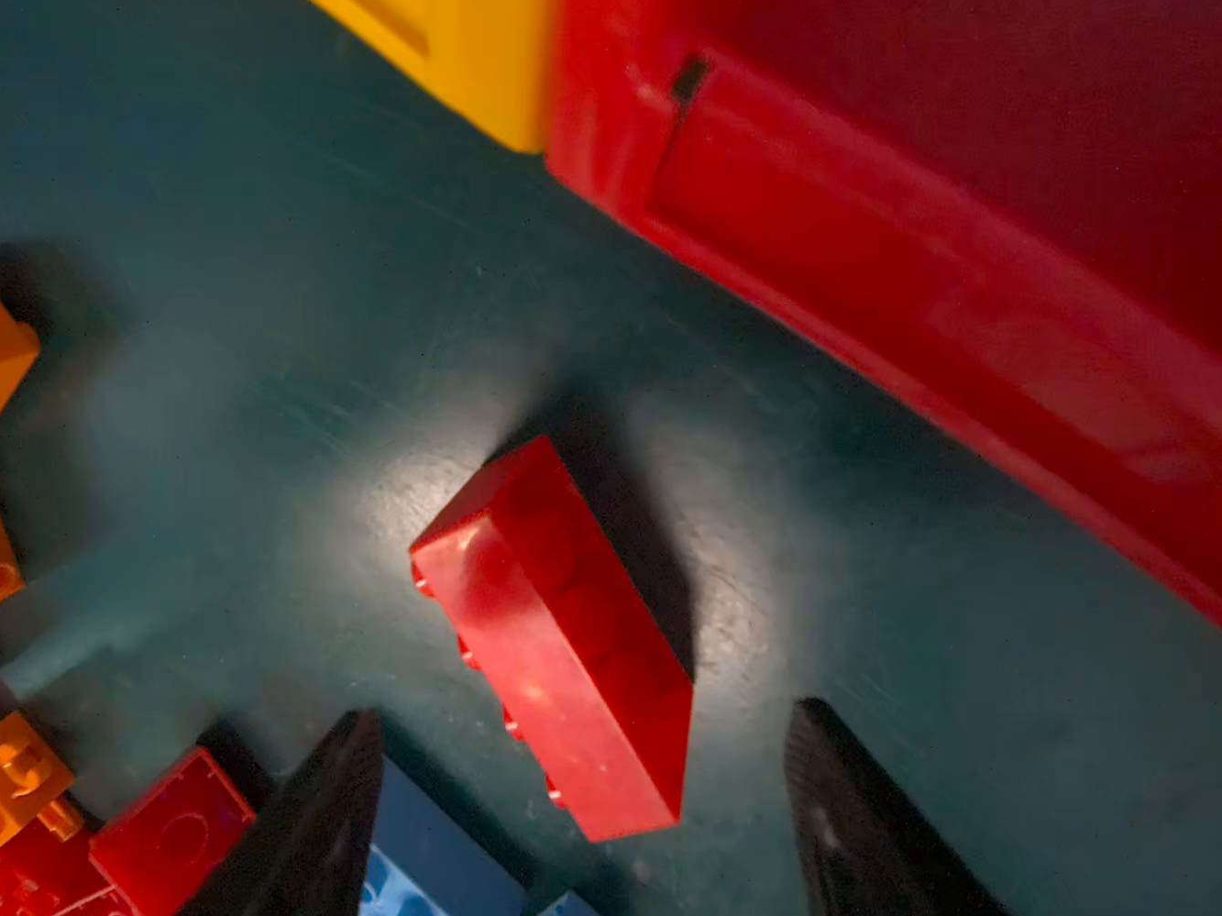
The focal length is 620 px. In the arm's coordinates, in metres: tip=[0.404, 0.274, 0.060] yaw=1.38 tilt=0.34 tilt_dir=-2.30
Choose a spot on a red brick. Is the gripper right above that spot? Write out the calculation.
Red brick: at (553, 634)
Going straight down, the gripper lands at: (572, 686)
Offset right in the picture: about -0.004 m
Offset up in the picture: about 0.009 m
Picture right, in the arm's axes = (cos(yaw), sin(yaw)) = (cos(1.38), sin(1.38)) = (0.190, 0.982)
Picture up, in the arm's axes = (-sin(yaw), cos(yaw)) = (-0.982, 0.190)
Move = offset right * picture right + offset up * picture up = -0.004 * (0.190, 0.982) + 0.009 * (-0.982, 0.190) = (-0.010, -0.002) m
Target = tip + move = (0.404, 0.274) + (-0.010, -0.002) = (0.394, 0.272) m
Distance to move = sqrt((-0.010)^2 + (-0.002)^2) = 0.010 m
Lined up (within 0.02 m)? 0.010 < 0.02, so yes
